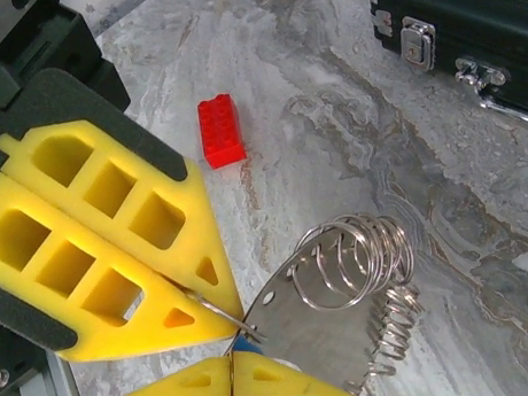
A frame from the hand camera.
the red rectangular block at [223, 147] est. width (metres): 0.03
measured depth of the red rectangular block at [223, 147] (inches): 15
